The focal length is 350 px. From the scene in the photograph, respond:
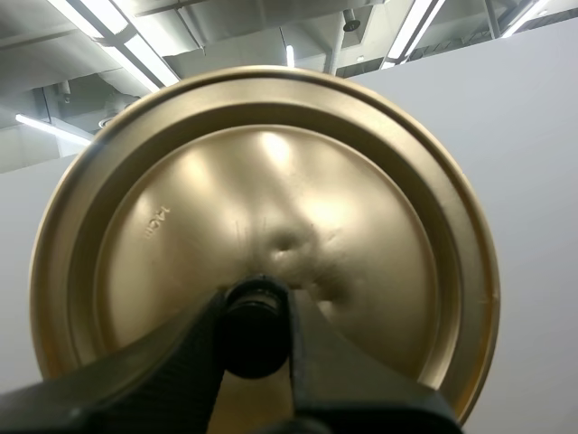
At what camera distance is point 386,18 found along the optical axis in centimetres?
283.0

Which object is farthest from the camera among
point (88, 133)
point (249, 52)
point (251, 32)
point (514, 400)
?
point (88, 133)

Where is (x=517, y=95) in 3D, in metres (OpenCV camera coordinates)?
(0.270, -0.147, 0.422)

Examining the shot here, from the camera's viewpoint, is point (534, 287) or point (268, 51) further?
point (268, 51)

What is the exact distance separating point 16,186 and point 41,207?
5.1 centimetres

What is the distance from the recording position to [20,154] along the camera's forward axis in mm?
3176

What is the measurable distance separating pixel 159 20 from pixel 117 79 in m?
0.891

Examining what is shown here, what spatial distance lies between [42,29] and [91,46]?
0.261 meters

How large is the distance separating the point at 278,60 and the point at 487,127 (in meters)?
2.814

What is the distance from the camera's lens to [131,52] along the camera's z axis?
2.050 metres

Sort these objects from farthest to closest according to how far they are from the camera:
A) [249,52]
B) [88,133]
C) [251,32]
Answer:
[88,133], [249,52], [251,32]

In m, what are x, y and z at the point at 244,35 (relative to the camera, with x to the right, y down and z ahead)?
(-0.349, -1.231, 2.382)

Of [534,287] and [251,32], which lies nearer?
[534,287]

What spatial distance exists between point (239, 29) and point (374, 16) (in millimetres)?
1178

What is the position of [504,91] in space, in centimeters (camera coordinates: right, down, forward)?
(25.5, -15.2, 42.4)

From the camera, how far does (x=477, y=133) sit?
422 millimetres

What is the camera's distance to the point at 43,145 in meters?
3.171

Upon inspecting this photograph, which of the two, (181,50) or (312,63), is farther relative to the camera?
(312,63)

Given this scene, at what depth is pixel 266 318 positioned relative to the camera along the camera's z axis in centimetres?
10.6

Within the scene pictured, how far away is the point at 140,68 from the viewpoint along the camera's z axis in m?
2.224

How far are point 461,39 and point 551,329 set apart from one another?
4020mm

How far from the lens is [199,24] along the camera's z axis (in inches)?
83.77

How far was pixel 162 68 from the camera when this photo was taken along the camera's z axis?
93.64 inches
